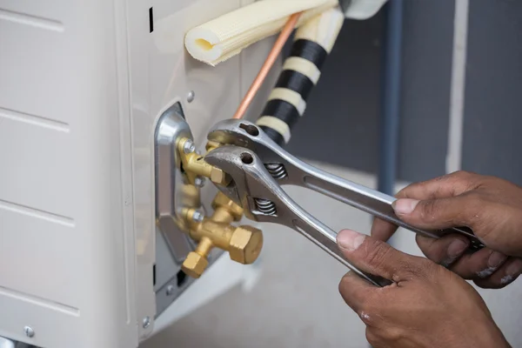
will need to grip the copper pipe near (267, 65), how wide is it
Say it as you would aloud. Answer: seven millimetres
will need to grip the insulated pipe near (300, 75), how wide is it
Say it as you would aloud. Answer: thirty-two millimetres
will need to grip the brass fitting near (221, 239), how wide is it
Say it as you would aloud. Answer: fifty-one millimetres
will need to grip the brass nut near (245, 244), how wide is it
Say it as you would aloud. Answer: twenty-six millimetres
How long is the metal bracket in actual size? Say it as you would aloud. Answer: one hundred sixty-two millimetres
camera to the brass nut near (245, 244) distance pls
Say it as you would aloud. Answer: one thousand thirty-nine millimetres
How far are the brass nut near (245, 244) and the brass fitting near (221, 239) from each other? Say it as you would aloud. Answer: twenty-three millimetres
